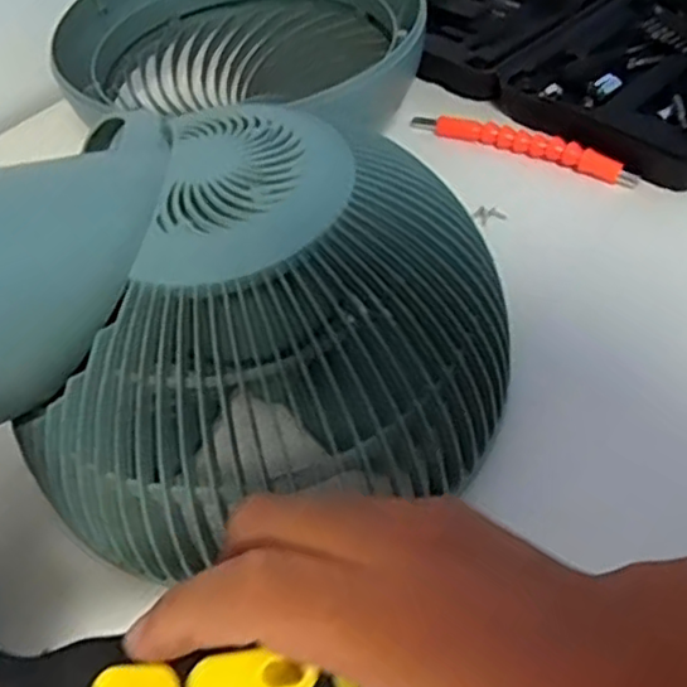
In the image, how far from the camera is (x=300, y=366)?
36.2 centimetres

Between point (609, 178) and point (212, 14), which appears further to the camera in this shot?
point (212, 14)

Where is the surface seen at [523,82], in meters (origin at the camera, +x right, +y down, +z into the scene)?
(0.137, -0.198, 0.591)

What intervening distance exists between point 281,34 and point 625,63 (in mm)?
281

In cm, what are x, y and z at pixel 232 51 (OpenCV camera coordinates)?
(-8.9, -23.9, 66.0)

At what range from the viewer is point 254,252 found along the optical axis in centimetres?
31.0

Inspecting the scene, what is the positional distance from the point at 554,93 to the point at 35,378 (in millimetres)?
422

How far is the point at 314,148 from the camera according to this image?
341 millimetres

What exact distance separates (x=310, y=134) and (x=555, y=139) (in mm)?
264

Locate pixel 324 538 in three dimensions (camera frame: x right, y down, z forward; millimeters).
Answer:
(-4, 48, 197)

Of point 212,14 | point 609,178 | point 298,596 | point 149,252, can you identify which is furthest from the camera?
point 212,14

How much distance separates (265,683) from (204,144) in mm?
231

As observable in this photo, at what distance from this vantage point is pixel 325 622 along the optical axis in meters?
0.174

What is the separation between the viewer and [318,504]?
20.7cm

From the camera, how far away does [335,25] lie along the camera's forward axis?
2.126 feet

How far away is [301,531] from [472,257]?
24.0 centimetres

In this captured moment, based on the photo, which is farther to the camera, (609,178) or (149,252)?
(609,178)

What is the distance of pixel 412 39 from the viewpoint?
1.760ft

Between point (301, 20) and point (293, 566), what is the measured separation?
0.581 meters

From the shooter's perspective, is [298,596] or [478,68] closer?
[298,596]

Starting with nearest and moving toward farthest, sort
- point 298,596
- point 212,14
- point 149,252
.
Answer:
point 298,596
point 149,252
point 212,14

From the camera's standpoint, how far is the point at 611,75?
590 mm

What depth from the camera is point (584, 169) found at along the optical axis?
538mm
